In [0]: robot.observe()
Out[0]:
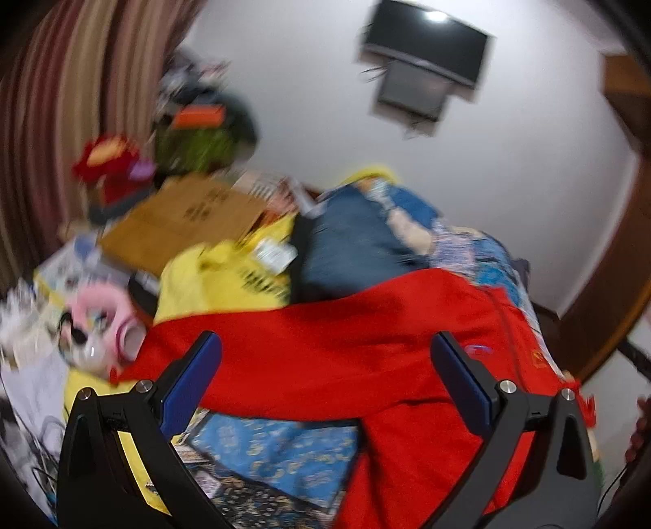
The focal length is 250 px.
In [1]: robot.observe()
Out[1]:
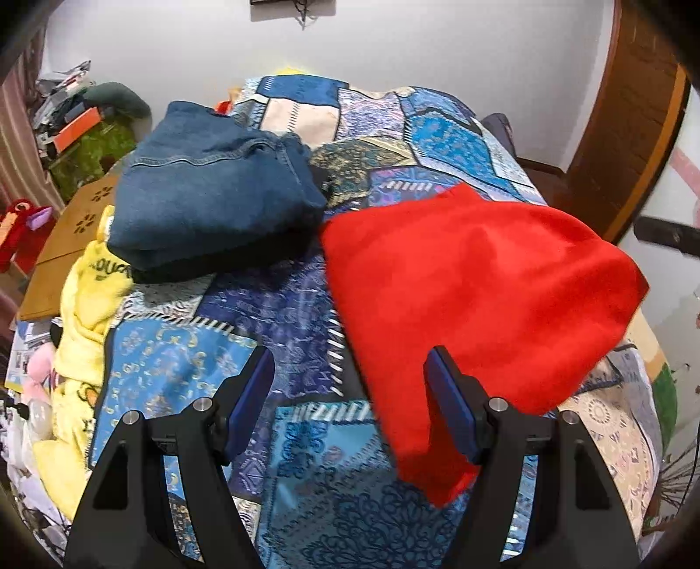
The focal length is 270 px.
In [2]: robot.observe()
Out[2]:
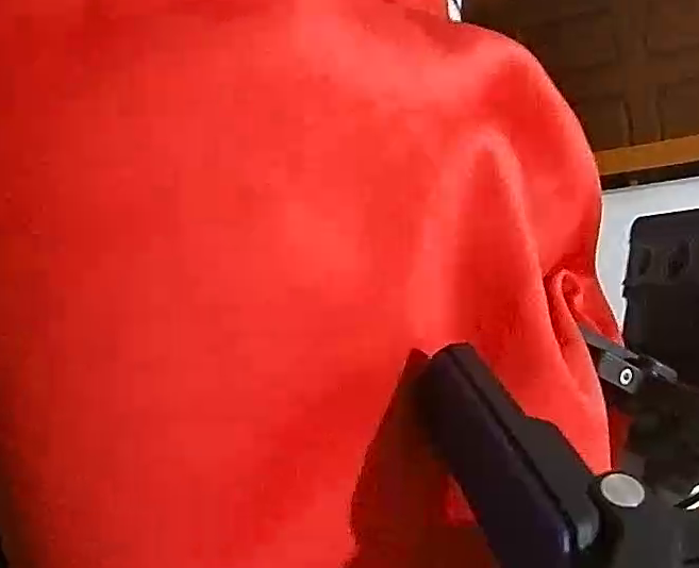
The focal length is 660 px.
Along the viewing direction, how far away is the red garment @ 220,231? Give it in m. 0.10 m
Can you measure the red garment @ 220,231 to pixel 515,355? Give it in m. 0.07 m
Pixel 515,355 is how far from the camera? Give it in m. 0.14 m
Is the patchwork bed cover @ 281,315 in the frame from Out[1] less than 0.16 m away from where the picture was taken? No
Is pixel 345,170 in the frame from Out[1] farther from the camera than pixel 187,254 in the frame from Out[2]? Yes
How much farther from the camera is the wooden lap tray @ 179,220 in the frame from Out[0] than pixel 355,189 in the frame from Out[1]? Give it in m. 0.21 m
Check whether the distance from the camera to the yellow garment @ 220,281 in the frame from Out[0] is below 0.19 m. No
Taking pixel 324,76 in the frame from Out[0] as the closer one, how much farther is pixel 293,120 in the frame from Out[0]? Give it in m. 0.19 m
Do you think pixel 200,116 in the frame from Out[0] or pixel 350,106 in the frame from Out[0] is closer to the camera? Pixel 200,116 in the frame from Out[0]
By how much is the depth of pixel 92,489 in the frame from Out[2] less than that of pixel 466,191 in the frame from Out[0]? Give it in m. 1.29 m
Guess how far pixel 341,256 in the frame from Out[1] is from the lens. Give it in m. 0.23 m
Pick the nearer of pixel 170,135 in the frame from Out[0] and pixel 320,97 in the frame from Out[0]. Pixel 170,135 in the frame from Out[0]
